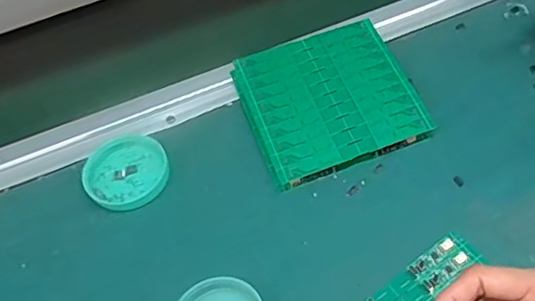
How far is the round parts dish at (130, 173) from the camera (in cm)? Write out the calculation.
Edge pixels: (80, 175), (169, 174)
True span ~ 7.4 cm
Apparent span = sqrt((169 - 80)**2 + (175 - 174)**2) = 89 px
Focal length ~ 550 px
Distance = focal length * true span / apparent span = 550 * 7.4 / 89 = 45.7 cm
